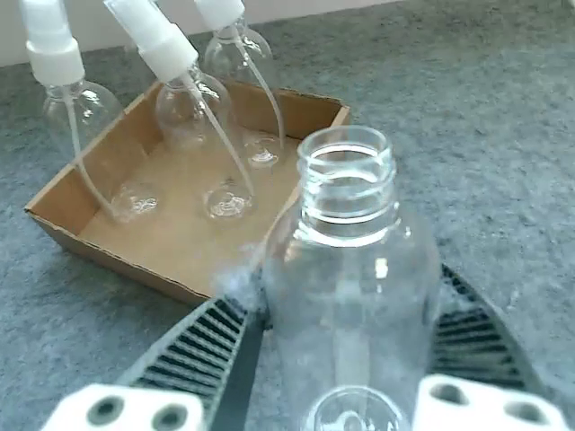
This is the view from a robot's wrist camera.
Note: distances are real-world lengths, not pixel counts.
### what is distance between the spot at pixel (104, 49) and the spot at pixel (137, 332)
Around 330 mm.

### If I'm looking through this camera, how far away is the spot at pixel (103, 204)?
Around 270 mm.

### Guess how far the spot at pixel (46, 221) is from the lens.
Around 241 mm.

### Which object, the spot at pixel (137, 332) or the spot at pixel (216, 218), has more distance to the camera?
The spot at pixel (216, 218).

